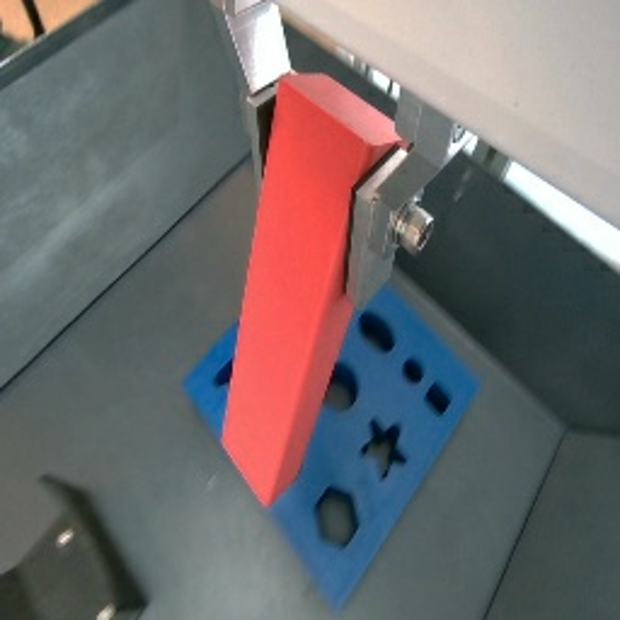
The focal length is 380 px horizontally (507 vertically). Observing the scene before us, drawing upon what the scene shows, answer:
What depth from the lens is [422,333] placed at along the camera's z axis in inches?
16.74

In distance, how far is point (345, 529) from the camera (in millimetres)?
396

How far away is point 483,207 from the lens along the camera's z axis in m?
0.406

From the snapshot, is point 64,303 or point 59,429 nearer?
point 59,429

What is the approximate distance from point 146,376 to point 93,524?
13.4 centimetres

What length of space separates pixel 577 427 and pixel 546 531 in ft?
0.340

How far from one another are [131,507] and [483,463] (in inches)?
15.35

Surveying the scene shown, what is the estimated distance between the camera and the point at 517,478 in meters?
0.414

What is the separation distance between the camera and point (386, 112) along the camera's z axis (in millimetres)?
436

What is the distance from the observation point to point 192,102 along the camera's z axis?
1.790 ft

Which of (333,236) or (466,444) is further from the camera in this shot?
(466,444)

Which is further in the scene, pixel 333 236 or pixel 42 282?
pixel 42 282

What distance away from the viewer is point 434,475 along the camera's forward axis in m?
0.417

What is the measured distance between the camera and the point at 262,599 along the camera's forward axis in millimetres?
377

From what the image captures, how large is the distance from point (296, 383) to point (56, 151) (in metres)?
0.462

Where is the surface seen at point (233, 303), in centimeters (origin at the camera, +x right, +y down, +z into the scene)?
(-9.1, -0.6, 49.9)

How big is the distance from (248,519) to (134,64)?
0.461m

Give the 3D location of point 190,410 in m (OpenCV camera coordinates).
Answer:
(-0.134, 0.090, 0.448)

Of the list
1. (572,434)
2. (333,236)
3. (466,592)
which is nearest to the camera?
(333,236)

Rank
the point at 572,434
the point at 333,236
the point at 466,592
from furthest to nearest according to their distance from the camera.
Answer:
the point at 572,434
the point at 466,592
the point at 333,236

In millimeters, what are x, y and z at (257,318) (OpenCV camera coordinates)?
(-20, 3, 168)

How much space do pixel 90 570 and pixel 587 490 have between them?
19.91 inches

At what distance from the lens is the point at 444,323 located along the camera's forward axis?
484mm
